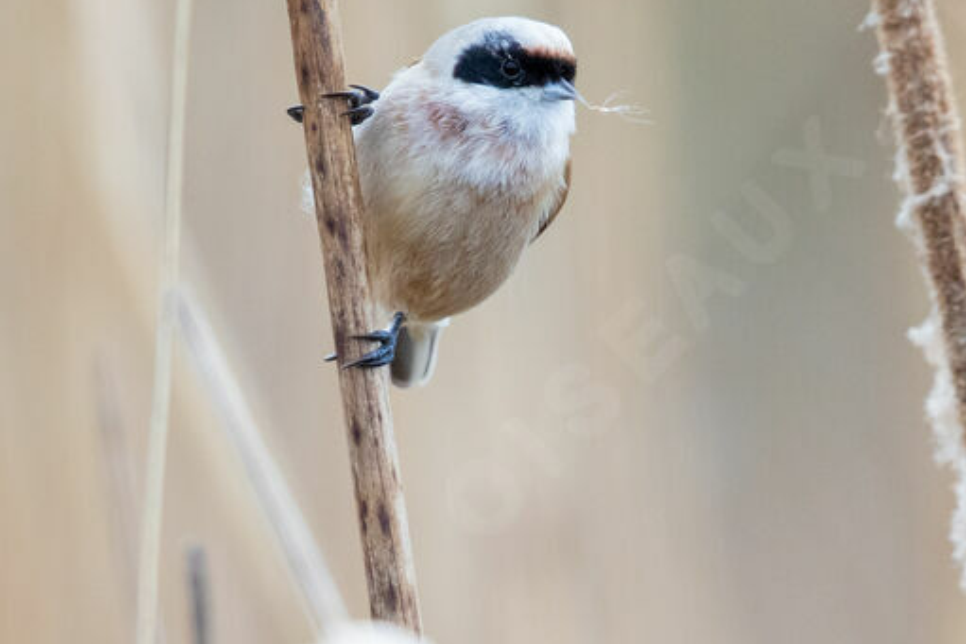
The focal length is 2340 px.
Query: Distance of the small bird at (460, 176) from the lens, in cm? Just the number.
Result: 49.8
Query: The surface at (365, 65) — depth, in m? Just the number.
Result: 0.599
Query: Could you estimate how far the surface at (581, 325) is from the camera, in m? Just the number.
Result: 0.607
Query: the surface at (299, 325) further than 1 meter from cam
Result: No.
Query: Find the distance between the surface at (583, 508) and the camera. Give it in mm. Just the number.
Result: 602
